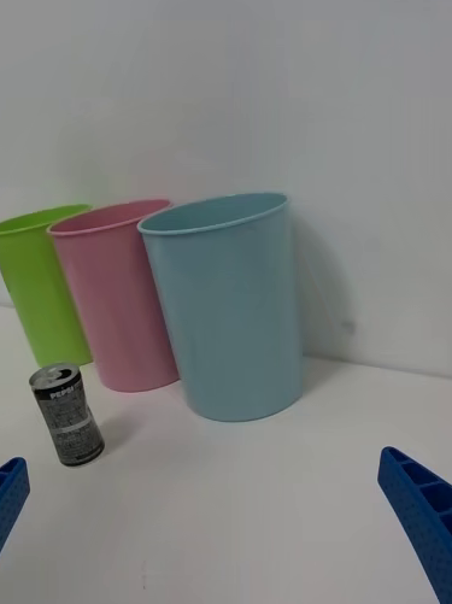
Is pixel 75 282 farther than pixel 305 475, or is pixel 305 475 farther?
pixel 75 282

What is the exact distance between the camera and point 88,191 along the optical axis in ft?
2.467

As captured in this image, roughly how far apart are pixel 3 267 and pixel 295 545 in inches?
21.44

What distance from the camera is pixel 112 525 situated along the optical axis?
40.8 cm

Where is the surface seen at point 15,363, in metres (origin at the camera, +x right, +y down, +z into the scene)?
(-0.353, 0.103, 0.771)

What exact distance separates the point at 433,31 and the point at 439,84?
4.3 centimetres

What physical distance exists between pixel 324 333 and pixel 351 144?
0.231m

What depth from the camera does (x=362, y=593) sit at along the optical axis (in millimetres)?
318

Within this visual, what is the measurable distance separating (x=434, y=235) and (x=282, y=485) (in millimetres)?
295

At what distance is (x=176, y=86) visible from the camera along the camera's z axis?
0.591 m

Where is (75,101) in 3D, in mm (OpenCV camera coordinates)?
(-217, -288, 687)

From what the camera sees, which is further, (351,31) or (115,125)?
(115,125)

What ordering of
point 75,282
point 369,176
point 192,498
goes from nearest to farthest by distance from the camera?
point 192,498, point 369,176, point 75,282

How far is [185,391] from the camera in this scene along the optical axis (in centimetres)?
56.5

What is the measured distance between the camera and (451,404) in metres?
0.498

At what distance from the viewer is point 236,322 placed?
47.8 cm

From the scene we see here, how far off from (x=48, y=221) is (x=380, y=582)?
687 millimetres

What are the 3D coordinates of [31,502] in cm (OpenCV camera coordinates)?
(-19.4, 20.0, 45.1)

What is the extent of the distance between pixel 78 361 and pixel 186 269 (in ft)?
1.129

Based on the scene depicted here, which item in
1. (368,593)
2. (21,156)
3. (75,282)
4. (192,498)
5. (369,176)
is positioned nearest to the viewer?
(368,593)

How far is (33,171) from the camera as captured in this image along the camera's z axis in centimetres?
80.5

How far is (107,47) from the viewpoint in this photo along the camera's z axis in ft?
2.038
